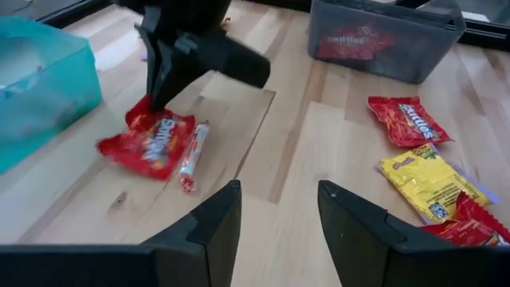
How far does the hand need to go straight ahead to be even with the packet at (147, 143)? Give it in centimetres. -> About 13.5 centimetres.
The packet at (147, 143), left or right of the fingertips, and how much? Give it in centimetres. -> I'd say 11.5 centimetres to the left.
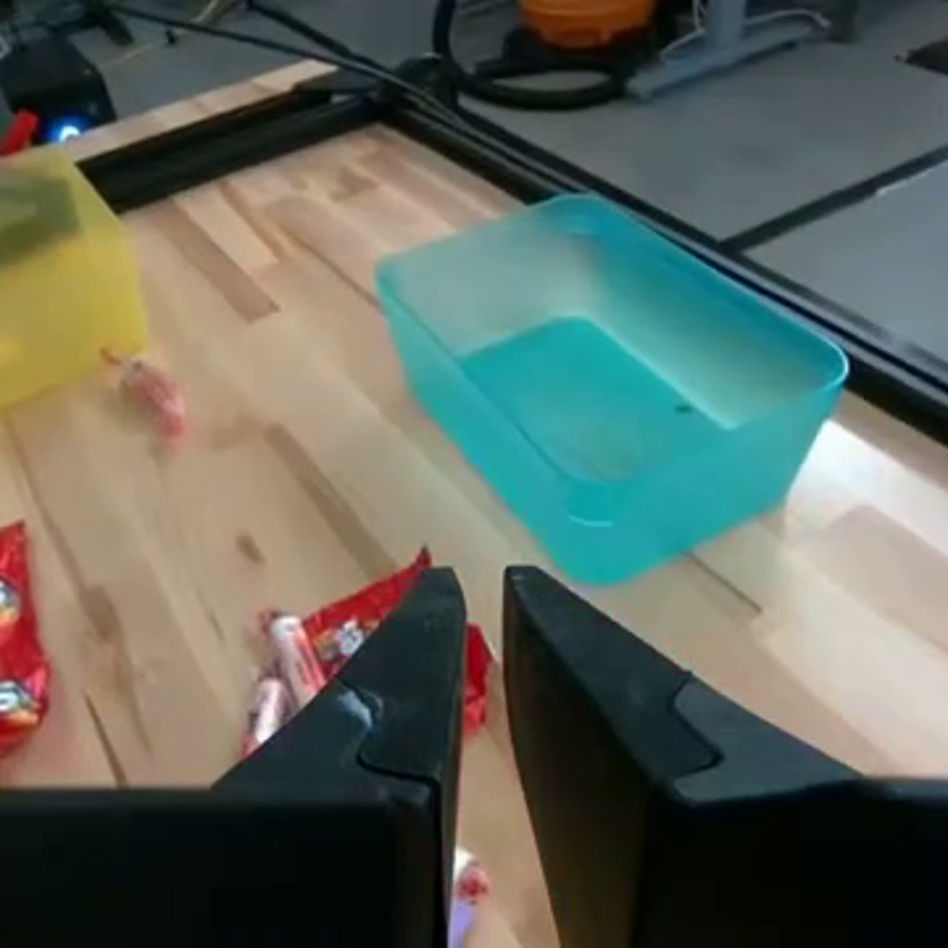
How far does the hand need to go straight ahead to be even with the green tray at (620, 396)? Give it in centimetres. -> About 31.1 centimetres.
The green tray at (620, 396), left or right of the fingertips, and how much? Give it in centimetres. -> I'd say 8.7 centimetres to the right.
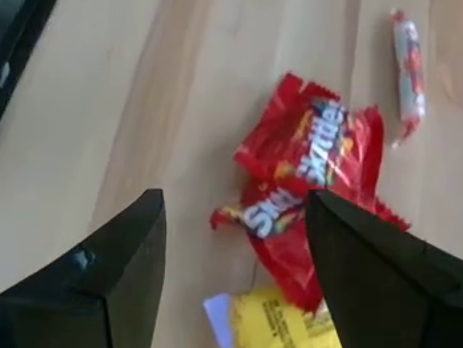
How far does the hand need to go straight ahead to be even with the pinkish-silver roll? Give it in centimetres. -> About 14.8 centimetres.
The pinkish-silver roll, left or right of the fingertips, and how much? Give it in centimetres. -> I'd say 10.2 centimetres to the right.
